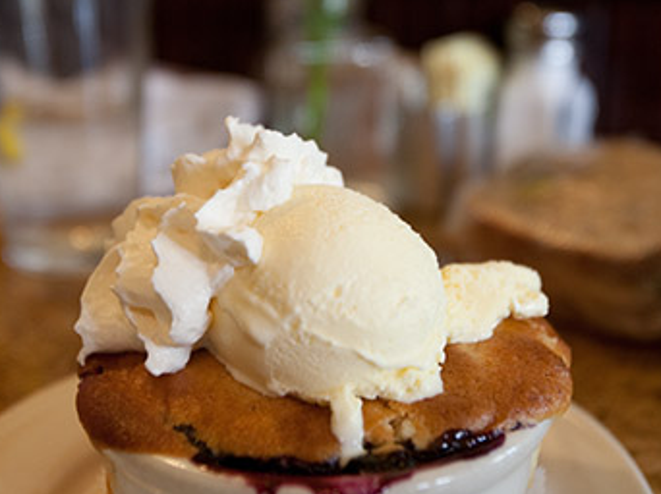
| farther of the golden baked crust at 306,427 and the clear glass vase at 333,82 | The clear glass vase. |
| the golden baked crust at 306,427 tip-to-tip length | 115 mm. |
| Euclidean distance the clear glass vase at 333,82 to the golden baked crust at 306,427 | 349 mm. |
